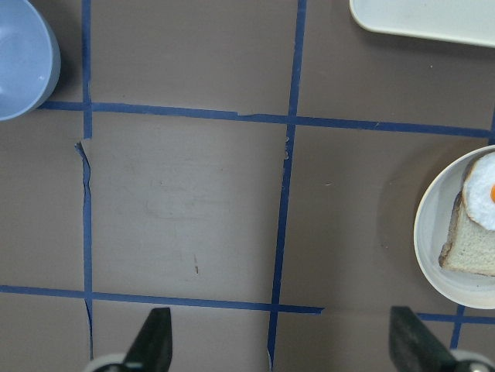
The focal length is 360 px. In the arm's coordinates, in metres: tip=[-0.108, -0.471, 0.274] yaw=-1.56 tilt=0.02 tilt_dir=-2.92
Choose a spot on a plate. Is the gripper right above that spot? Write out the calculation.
Plate: pixel (469, 290)
Spot straight below the gripper: (260, 205)
Offset right in the picture: about 0.260 m
Offset up in the picture: about -0.112 m
Picture right, in the arm's axes = (cos(yaw), sin(yaw)) = (cos(-1.56), sin(-1.56)) = (0.011, -1.000)
Picture up, in the arm's axes = (-sin(yaw), cos(yaw)) = (1.000, 0.011)
Move = offset right * picture right + offset up * picture up = 0.260 * (0.011, -1.000) + (-0.112) * (1.000, 0.011) = (-0.109, -0.261) m
Target = tip + move = (-0.108, -0.471) + (-0.109, -0.261) = (-0.217, -0.732) m
Length of the move = sqrt((-0.109)^2 + (-0.261)^2) = 0.283 m
Lined up (within 0.02 m)? 0.283 >= 0.02, so no
